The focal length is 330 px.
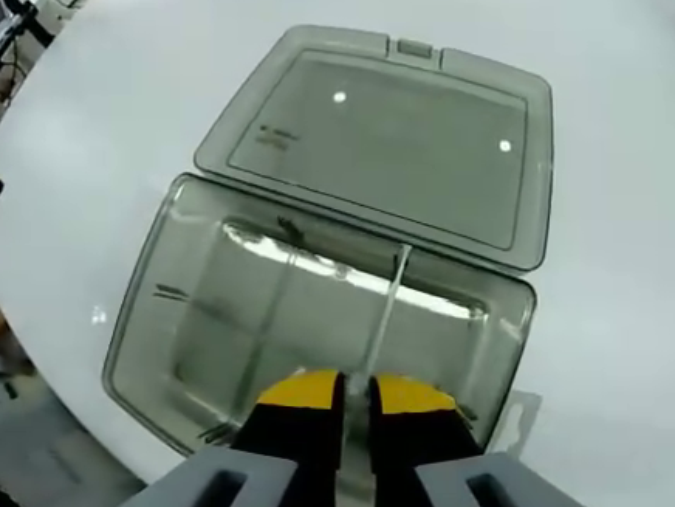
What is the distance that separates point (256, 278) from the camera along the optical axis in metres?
0.167

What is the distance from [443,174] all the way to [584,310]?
0.106 meters

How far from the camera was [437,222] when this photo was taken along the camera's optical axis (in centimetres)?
13.0

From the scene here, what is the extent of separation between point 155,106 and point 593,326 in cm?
33.6

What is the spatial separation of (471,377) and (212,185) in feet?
0.492

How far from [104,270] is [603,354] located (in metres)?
0.314

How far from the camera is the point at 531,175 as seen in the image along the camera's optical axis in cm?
12.7

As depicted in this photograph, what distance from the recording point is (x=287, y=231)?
0.159 meters

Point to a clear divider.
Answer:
(387,296)

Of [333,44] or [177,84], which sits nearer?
[333,44]

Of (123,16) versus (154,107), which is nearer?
(154,107)

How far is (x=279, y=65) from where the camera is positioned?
0.552 feet

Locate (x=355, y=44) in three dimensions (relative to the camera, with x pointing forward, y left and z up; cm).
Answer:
(16.3, -0.9, 12.1)

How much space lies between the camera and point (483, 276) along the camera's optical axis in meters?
0.117

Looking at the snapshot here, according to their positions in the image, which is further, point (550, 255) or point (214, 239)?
point (214, 239)

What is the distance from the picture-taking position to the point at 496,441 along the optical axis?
94 millimetres

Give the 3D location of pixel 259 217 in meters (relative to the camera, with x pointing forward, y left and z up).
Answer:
(0.159, 0.039, 0.017)

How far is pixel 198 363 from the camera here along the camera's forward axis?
161mm
